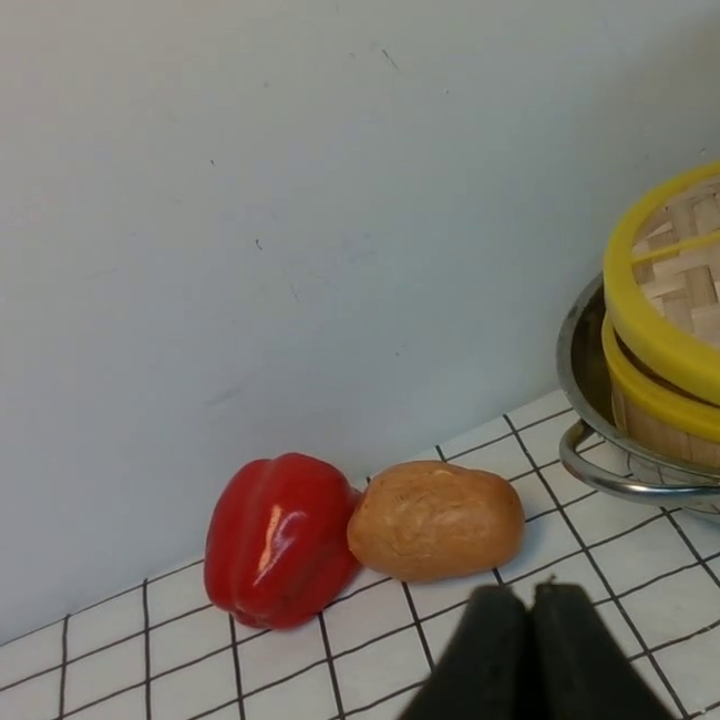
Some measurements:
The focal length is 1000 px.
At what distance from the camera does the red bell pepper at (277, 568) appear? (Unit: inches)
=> around 20.2 in
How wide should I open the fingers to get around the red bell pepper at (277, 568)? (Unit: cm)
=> around 7.5 cm
